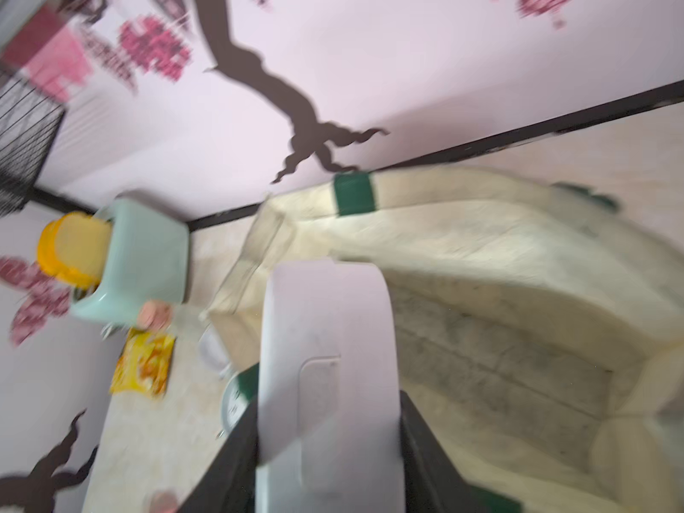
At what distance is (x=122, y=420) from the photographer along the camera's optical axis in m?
0.59

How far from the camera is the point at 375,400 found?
79 mm

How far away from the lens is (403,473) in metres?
0.08

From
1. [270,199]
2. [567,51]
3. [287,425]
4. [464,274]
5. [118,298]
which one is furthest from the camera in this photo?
[118,298]

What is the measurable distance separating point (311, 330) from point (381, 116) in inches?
17.31

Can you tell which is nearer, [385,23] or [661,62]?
[385,23]

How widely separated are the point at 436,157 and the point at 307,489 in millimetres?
504

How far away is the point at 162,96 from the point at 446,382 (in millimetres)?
544

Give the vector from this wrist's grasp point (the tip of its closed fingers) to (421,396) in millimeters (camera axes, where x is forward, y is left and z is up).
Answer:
(275, -103, -117)

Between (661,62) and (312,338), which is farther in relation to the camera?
(661,62)

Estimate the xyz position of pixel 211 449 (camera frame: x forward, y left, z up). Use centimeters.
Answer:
(48.3, 21.9, -30.0)

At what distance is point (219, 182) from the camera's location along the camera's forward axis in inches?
23.24

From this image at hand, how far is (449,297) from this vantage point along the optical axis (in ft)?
1.25

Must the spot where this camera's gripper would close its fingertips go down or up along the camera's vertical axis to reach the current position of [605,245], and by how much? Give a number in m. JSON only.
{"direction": "up", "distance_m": 0.054}

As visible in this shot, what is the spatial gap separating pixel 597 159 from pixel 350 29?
1.146ft

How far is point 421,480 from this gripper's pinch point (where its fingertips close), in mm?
35

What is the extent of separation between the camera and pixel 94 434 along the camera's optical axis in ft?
2.13

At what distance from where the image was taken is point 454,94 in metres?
0.42

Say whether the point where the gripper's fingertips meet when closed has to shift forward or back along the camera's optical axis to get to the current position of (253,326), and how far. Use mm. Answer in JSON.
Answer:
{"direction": "forward", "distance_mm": 180}

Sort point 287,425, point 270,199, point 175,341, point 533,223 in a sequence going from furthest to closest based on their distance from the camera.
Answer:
point 175,341 > point 270,199 > point 533,223 > point 287,425

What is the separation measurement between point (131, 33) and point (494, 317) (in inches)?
21.53

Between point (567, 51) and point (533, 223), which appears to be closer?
point (533, 223)

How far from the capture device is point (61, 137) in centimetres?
47.3

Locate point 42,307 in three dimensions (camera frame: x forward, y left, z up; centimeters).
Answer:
(58.7, 63.6, -10.0)

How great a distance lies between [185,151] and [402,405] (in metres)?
0.57

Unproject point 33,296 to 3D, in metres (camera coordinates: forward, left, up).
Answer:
(0.577, 0.645, -0.079)

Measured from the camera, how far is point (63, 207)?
2.040 ft
